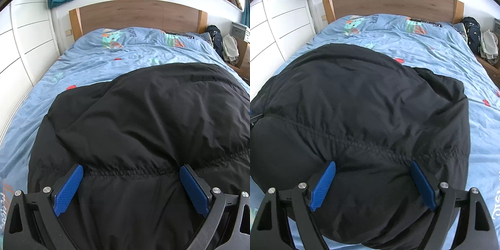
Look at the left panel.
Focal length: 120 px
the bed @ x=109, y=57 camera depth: 59.4 cm
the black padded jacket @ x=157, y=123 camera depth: 11.9 cm
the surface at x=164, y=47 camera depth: 69.6 cm
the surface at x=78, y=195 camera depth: 9.6 cm
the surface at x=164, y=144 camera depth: 11.1 cm
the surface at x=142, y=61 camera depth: 52.0 cm
